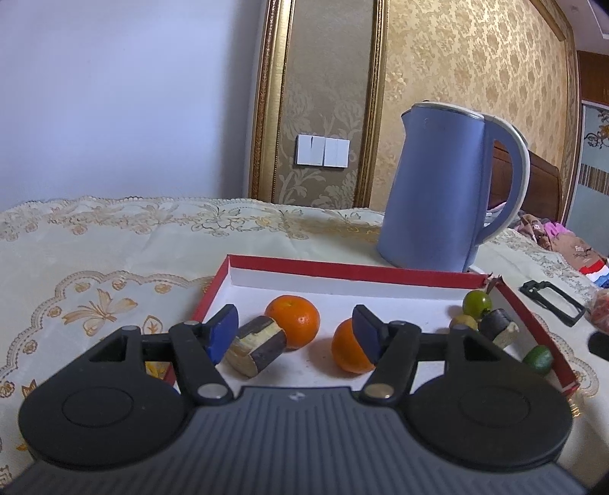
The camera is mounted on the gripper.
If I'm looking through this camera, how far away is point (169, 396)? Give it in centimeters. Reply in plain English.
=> 5.5 centimetres.
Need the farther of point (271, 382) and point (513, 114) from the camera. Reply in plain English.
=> It would be point (513, 114).
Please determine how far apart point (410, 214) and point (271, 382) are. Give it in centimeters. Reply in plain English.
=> ~27.3 centimetres
